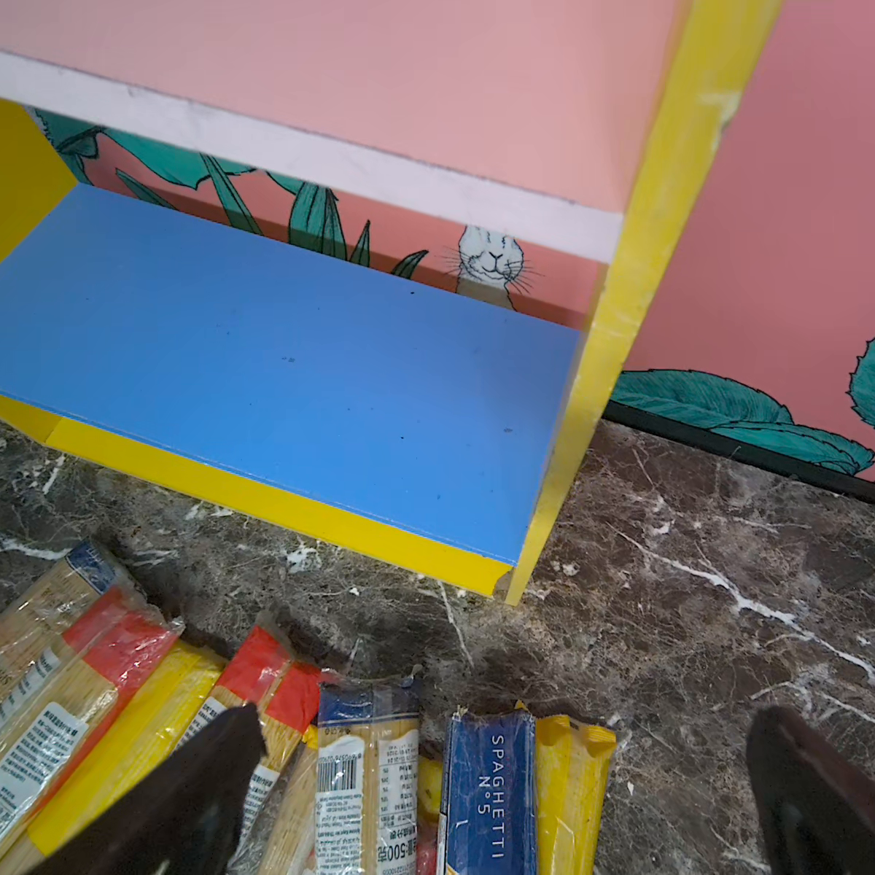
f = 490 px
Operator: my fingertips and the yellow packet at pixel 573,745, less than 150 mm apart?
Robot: No
